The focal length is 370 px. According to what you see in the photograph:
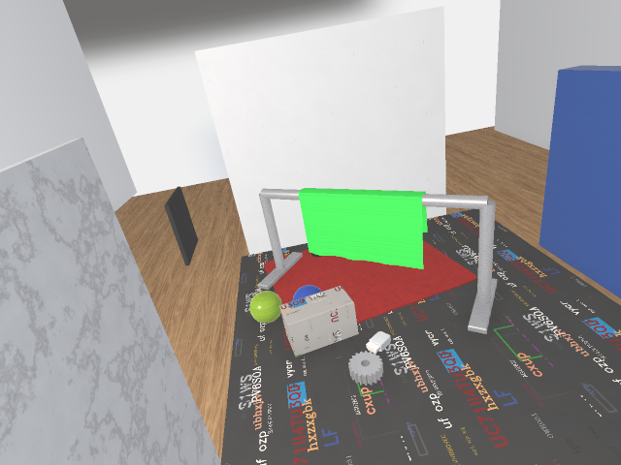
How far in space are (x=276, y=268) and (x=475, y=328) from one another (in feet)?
1.567

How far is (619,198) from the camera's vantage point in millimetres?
1786

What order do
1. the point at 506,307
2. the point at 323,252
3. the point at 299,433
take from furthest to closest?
the point at 323,252
the point at 506,307
the point at 299,433

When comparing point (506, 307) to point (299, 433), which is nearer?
point (299, 433)

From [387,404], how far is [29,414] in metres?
0.542

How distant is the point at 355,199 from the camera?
0.723 meters

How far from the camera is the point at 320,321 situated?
25.78 inches

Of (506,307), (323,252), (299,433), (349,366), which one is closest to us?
(299,433)

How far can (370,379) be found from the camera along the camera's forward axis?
585mm

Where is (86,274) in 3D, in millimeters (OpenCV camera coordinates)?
(-474, 90, 795)

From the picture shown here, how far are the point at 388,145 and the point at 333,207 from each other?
0.555 meters

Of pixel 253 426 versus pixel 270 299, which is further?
pixel 270 299

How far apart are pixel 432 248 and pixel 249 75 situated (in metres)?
0.703

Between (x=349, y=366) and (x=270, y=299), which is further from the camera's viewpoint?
(x=270, y=299)

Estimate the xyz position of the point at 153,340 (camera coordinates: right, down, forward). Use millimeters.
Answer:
(-441, 304, 1055)

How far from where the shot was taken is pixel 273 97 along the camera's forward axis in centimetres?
111.3

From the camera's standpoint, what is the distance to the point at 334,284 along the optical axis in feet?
2.802

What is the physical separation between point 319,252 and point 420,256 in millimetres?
221

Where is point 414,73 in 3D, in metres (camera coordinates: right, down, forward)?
(0.315, -0.482, 1.133)

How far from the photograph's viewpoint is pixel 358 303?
2.545 ft

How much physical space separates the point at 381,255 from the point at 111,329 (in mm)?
625

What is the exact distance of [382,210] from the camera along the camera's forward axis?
70.4 cm

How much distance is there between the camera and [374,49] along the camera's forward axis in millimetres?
1093
